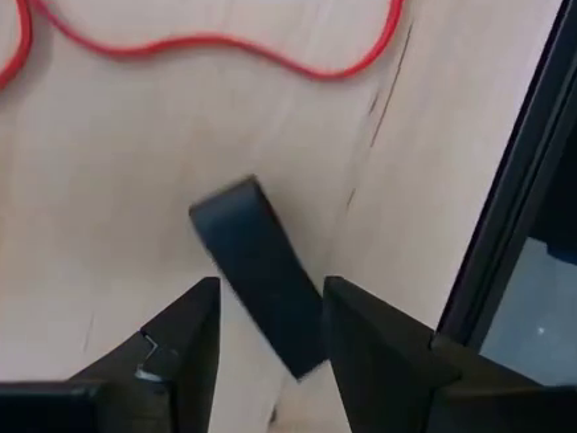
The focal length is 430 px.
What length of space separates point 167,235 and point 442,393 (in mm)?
71

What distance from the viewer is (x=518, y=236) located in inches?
5.70

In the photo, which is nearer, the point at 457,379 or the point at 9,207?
the point at 457,379

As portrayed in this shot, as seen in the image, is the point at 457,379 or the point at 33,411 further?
the point at 457,379

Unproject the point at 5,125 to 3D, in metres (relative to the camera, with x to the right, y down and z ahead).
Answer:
(-0.061, -0.020, 0.087)

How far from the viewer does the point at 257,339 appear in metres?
0.122

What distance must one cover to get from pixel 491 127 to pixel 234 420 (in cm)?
11.4

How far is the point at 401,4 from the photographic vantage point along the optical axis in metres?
0.110

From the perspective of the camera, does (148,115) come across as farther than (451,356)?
Yes

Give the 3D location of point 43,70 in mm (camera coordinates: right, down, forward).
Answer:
(-53, -31, 87)

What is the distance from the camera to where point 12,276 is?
0.094 m

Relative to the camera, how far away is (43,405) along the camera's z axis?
32mm

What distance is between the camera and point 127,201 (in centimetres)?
9.9

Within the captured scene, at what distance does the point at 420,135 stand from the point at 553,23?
50 mm

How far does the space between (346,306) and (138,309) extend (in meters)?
0.053

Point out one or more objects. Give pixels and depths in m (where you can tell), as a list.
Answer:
- red band (211, 43)
- short flat black strip (252, 269)
- black frame rail (531, 182): 0.140 m

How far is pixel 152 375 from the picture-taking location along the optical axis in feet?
0.190

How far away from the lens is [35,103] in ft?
0.288
